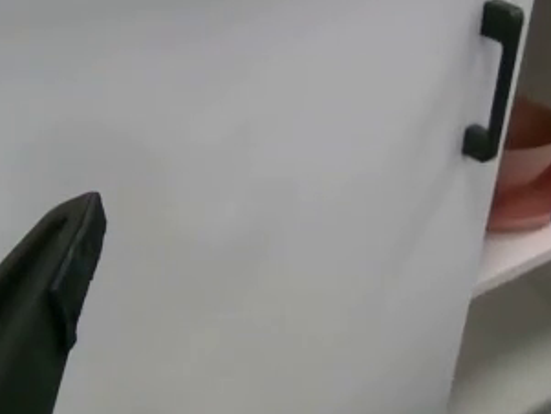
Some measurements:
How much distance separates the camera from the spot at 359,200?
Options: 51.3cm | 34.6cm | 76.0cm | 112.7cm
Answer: 34.6cm
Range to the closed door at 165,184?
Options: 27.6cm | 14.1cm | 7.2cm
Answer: 27.6cm
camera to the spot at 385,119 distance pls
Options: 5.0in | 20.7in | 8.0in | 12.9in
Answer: 12.9in
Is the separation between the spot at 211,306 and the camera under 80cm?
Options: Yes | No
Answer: Yes
